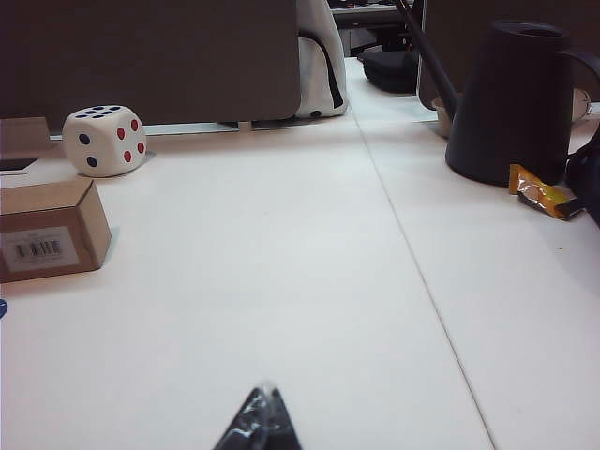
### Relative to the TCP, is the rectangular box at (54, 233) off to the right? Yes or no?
No.

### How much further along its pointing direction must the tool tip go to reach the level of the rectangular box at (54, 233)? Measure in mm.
Close to 249 mm.

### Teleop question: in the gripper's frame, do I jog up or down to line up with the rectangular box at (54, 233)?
Move the gripper down.

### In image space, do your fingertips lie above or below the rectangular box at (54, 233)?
In the picture, the fingertips are below the rectangular box at (54, 233).

